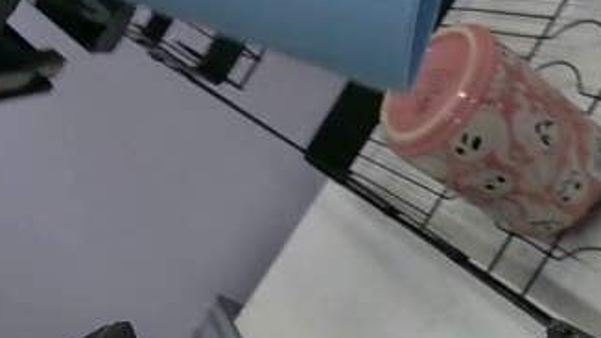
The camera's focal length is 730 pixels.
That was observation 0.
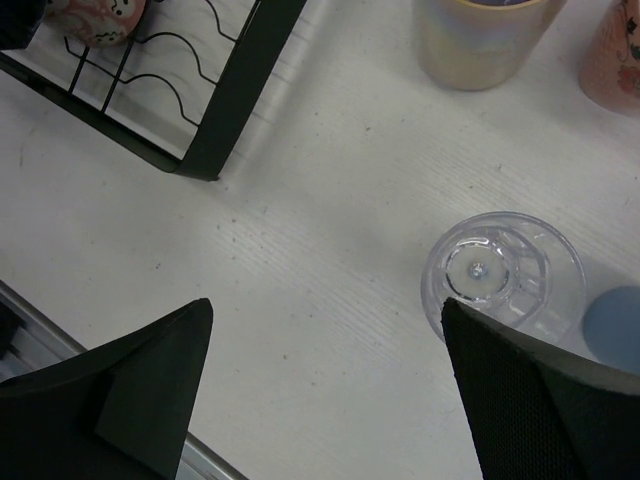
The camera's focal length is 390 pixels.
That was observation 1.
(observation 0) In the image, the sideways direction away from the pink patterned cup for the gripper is left.
